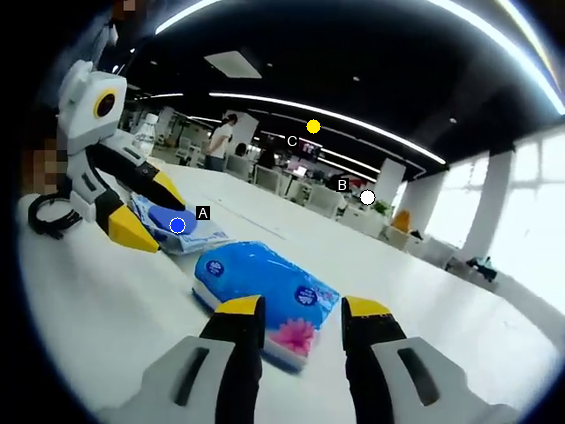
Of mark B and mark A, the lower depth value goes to mark A.
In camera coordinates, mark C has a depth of 4956 millimeters.
